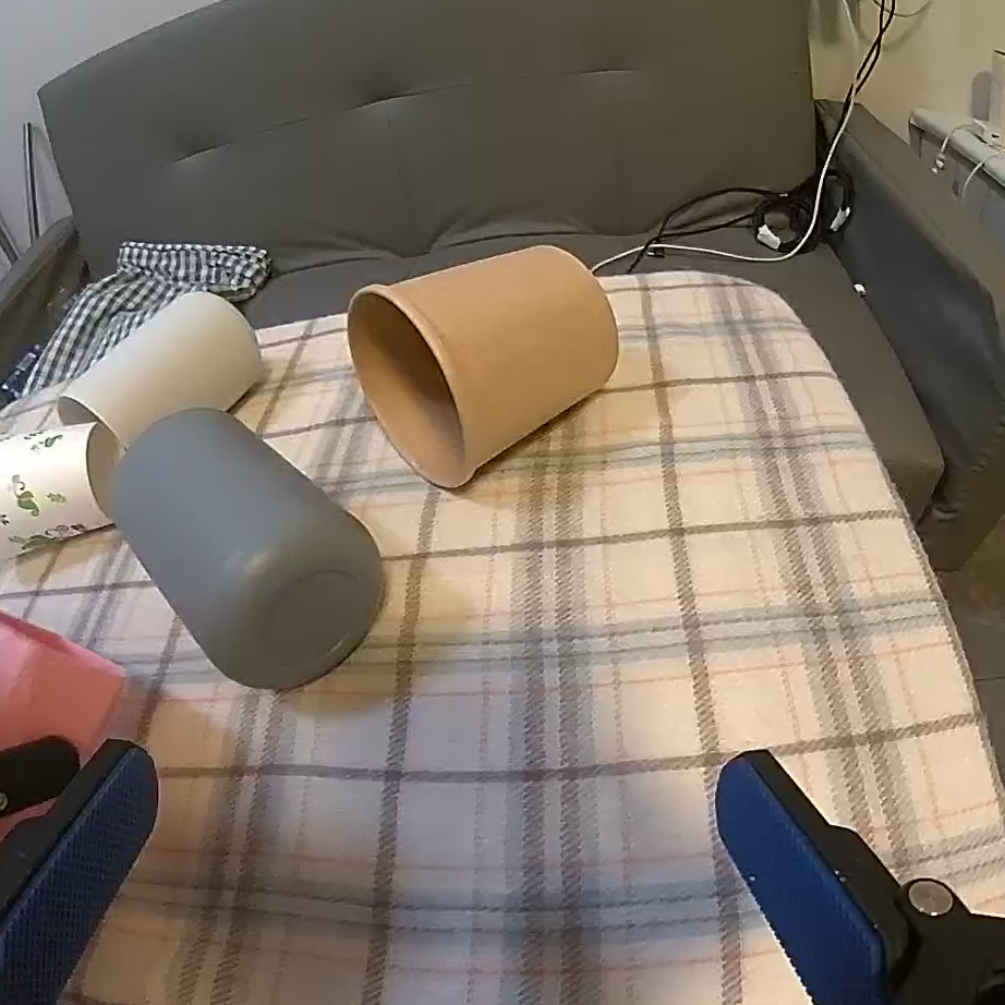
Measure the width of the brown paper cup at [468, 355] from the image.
0.071 metres

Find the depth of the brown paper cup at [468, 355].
0.230 metres

